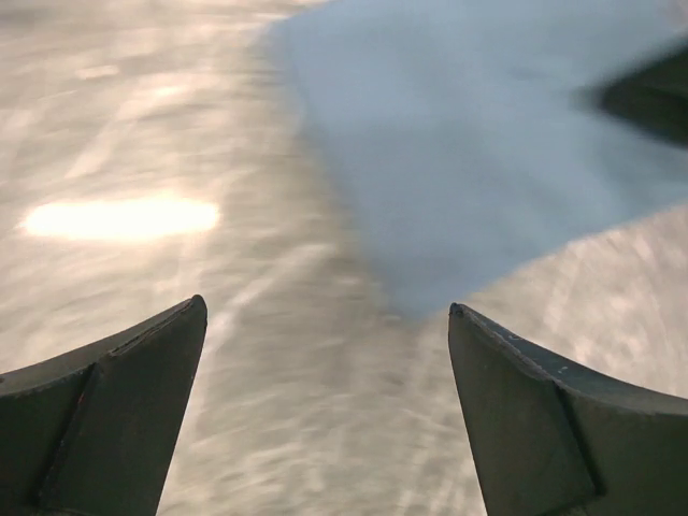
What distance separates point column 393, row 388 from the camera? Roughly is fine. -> Estimated at 32 cm.
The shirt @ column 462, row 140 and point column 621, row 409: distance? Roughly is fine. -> Looks like 29 cm.
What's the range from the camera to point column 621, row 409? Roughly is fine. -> Point column 621, row 409 sits about 6 cm away.
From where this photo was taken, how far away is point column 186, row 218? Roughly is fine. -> Close to 28 cm.
